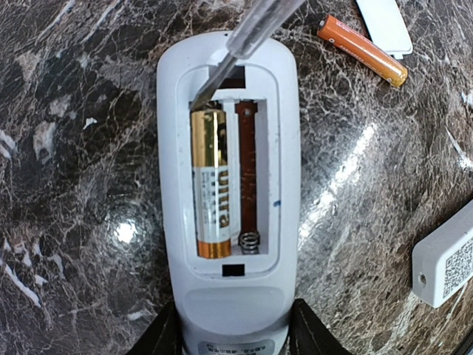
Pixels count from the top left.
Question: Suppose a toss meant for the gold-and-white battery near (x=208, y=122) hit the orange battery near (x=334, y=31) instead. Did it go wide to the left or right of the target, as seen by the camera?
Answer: Right

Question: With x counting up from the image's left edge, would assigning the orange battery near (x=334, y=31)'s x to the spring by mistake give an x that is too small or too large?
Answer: Too large

